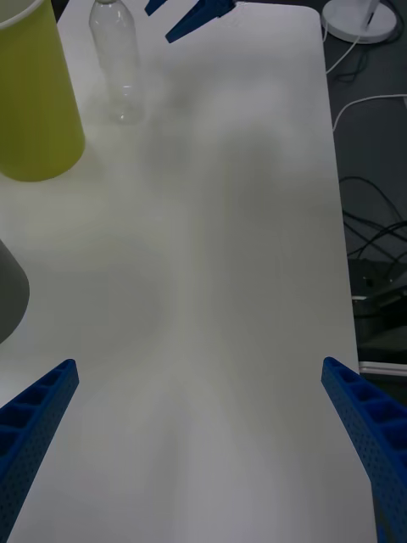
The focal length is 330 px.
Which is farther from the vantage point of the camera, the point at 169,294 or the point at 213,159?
the point at 213,159

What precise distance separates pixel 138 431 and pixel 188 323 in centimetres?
13.7

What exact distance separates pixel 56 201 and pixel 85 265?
0.438 feet

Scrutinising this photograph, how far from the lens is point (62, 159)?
0.529 metres

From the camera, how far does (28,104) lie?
0.420 metres

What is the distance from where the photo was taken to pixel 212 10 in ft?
1.442

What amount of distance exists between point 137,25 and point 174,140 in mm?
363

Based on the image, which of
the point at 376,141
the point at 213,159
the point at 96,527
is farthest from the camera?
the point at 376,141

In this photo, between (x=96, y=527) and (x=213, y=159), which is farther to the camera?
(x=213, y=159)

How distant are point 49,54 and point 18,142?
5.04 inches

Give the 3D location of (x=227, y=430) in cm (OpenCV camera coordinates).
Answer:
(2.9, 17.7, 37.3)

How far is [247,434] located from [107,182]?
1.376 ft

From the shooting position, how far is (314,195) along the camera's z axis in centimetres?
51.9

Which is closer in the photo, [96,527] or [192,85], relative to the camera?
[96,527]

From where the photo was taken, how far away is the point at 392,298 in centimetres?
54.9

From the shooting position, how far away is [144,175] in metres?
0.544

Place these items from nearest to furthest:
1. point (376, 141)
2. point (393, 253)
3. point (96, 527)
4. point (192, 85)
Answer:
point (96, 527) → point (192, 85) → point (393, 253) → point (376, 141)

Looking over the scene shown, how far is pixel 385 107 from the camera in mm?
1815

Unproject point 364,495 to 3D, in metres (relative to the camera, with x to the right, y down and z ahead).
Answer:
(0.169, 0.232, 0.345)

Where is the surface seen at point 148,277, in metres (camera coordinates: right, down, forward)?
(-0.073, 0.005, 0.458)

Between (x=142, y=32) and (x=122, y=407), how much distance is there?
758mm

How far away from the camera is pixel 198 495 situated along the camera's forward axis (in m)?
0.347

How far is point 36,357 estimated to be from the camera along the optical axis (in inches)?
16.21
